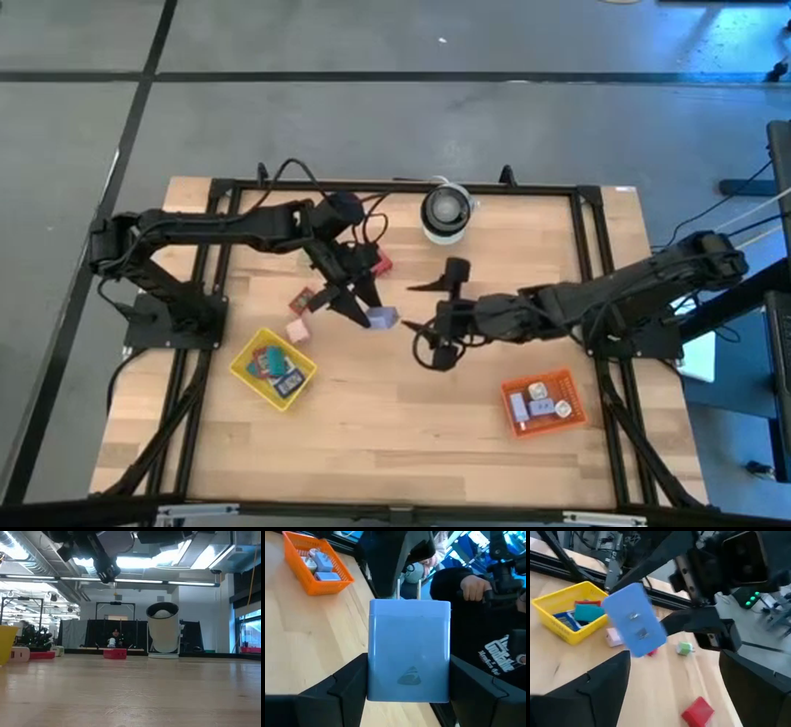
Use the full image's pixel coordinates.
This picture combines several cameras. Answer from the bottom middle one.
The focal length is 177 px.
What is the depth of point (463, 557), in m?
3.367
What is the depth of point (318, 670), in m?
0.314
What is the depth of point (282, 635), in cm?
30.9
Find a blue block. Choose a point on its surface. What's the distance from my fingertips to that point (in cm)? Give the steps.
Where the fingertips would meet: at (405, 661), depth ~ 11.0 cm
Blue block: at (409, 651), depth ~ 9.4 cm
Ahead = object depth - fingertip depth = 9.4 - 11.0 = -1.6 cm
Right of the fingertips ~ 0.1 cm
Down from the fingertips ~ -0.8 cm
Total distance = sqrt(ahead**2 + right**2 + down**2) = sqrt((-1.6)**2 + 0.1**2 + (-0.8)**2) = 1.8 cm
